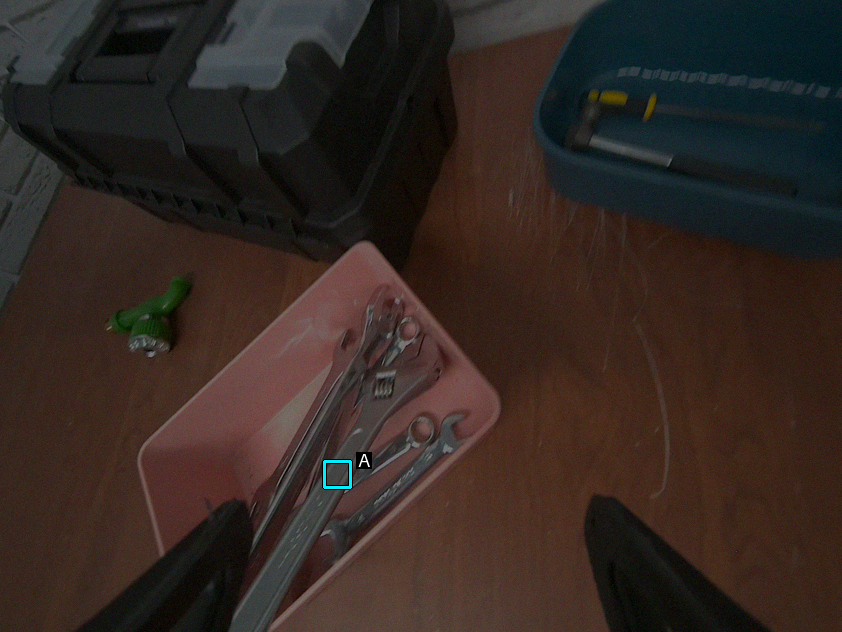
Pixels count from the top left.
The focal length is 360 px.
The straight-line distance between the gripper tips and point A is 17.2 cm.
